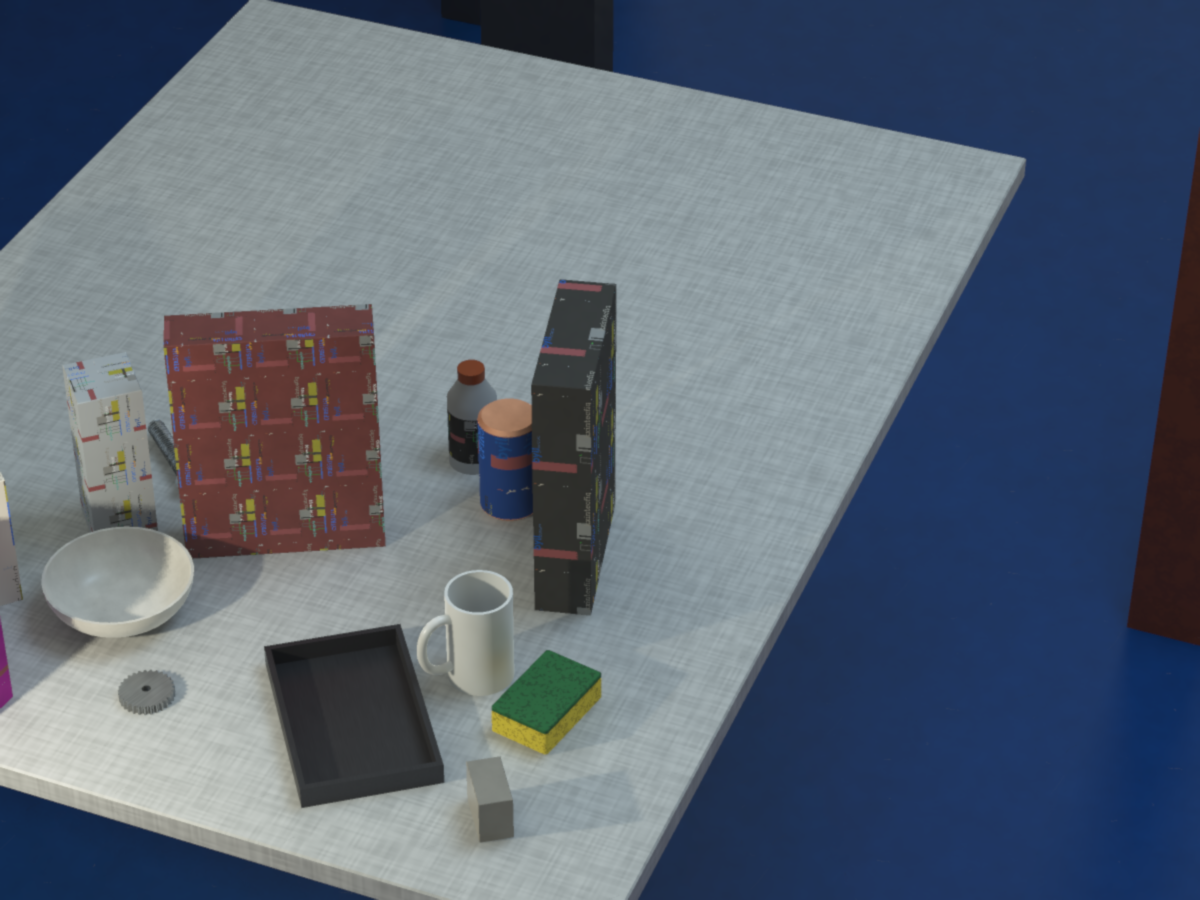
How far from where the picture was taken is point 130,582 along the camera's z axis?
314.7 centimetres

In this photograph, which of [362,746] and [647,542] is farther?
[647,542]

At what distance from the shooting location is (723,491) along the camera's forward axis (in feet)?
10.751

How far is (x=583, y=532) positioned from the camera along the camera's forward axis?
304.5 cm

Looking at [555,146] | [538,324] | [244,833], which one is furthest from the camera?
[555,146]

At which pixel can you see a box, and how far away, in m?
(110, 443), 3.120 m

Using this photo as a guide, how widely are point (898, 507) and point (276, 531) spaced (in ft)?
5.853

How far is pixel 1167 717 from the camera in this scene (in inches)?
172.29

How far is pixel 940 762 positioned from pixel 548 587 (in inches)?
53.35

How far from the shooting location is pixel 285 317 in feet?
10.014

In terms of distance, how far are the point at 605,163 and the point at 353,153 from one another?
12.68 inches

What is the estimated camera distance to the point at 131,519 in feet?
10.461

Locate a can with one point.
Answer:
(506, 459)

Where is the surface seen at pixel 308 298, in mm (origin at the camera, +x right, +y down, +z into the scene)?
(-347, -180, 3565)

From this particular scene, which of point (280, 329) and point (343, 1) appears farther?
point (343, 1)

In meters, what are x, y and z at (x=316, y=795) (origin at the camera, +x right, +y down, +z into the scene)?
(-0.273, 0.333, 2.885)

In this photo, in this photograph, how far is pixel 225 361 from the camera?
119.33 inches

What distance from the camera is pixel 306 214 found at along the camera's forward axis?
370.7cm

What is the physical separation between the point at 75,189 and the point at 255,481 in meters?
0.777
